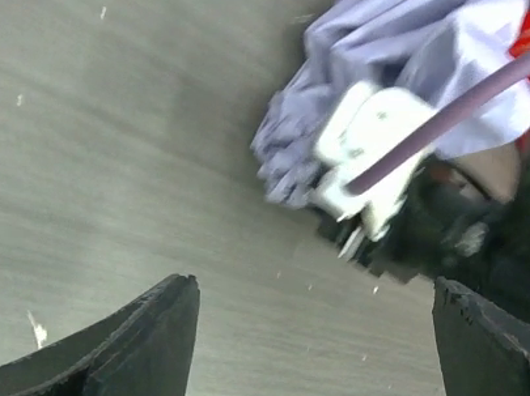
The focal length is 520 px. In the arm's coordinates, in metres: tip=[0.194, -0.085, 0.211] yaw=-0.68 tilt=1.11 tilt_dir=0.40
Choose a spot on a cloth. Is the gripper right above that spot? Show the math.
Cloth: pixel (418, 29)
Spot straight below the gripper: (77, 268)
Error right in the image ≈ 0.209 m
Error up in the image ≈ 0.176 m
Image right, in the arm's axes = (cos(yaw), sin(yaw)) = (cos(-0.68), sin(-0.68)) = (0.778, -0.629)
Image up, in the arm's axes = (-sin(yaw), cos(yaw)) = (0.629, 0.778)
Move = error right × image right + error up × image up = 0.209 × (0.778, -0.629) + 0.176 × (0.629, 0.778) = (0.273, 0.005) m
Target = tip + move = (0.194, -0.085) + (0.273, 0.005) = (0.467, -0.080) m
Length of the move = √(0.273² + 0.005²) = 0.273 m
Lined up (within 0.02 m)? 0.273 ≥ 0.02, so no
